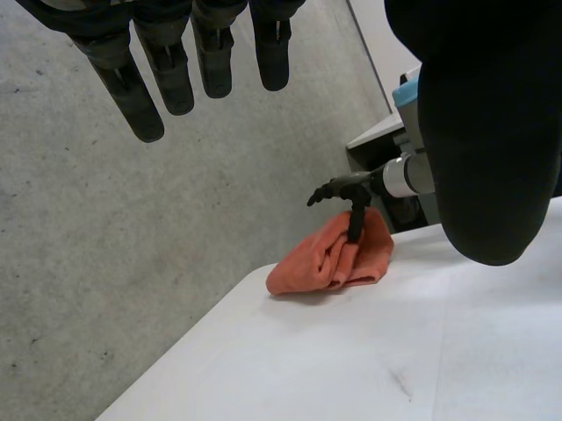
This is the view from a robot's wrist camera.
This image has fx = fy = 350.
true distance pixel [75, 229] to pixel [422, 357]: 60 cm
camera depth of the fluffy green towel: not in view
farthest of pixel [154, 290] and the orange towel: pixel [154, 290]
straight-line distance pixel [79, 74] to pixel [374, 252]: 69 cm
